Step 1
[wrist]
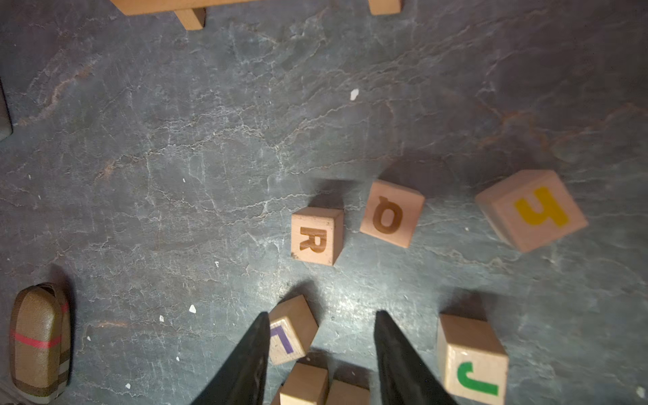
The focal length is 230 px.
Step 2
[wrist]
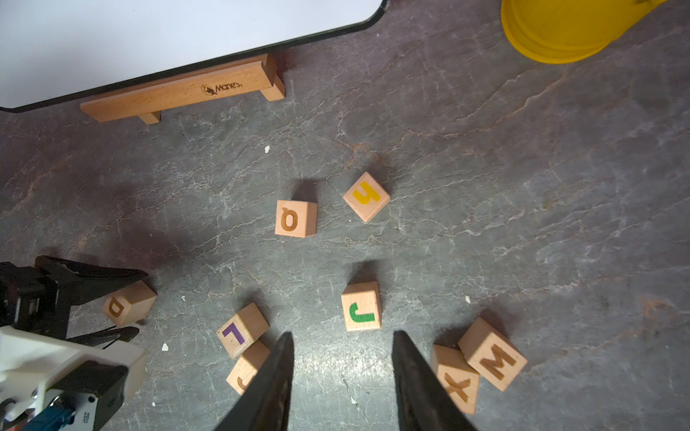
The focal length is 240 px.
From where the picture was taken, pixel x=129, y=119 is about 29.3 cm away.
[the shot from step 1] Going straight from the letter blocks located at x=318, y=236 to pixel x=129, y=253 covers 23.7 cm.
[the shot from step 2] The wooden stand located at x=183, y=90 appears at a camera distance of 21.0 cm.
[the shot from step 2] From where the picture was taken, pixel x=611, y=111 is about 19.2 cm away.
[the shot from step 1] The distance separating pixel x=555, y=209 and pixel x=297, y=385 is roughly 19.6 cm.
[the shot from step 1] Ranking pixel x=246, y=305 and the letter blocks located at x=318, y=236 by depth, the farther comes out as pixel x=246, y=305.
